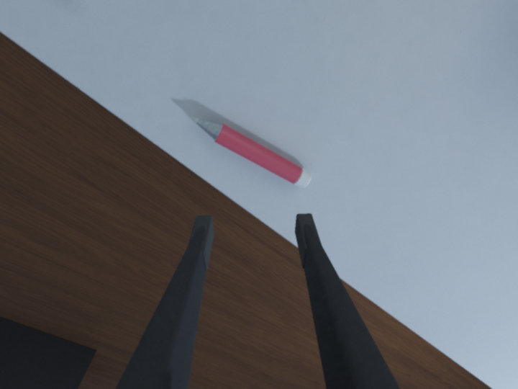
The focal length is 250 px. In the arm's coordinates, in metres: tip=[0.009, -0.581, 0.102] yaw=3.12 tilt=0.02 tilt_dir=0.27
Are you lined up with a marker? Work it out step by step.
Marker: pixel (255, 152)
Where the gripper would land: (255, 162)
Gap right in the image ≈ 0.001 m
Gap up in the image ≈ 0.014 m
Image right, in the arm's axes = (cos(yaw), sin(yaw)) = (cos(3.12), sin(3.12)) = (-1.000, 0.022)
Image up, in the arm's axes = (-sin(yaw), cos(yaw)) = (-0.022, -1.000)
Move = gap right × image right + gap up × image up = 0.001 × (-1.000, 0.022) + 0.014 × (-0.022, -1.000) = (-0.001, -0.014) m
Target = tip + move = (0.009, -0.581) + (-0.001, -0.014) = (0.008, -0.595) m
Distance to move = √((-0.001)² + (-0.014)²) = 0.014 m
Lined up (within 0.02 m)? 0.014 < 0.02, so yes
